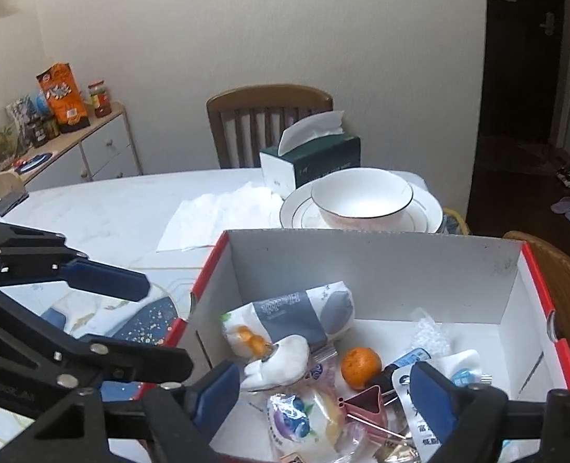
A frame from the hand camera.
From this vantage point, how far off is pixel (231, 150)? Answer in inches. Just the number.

55.7

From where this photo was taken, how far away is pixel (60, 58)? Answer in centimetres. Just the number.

128.3

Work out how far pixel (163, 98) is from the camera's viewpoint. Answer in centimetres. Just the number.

134.8

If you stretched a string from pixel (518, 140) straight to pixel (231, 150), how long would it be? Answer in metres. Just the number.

2.420

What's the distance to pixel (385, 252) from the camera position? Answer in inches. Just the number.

13.4

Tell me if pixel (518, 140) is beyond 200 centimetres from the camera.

yep

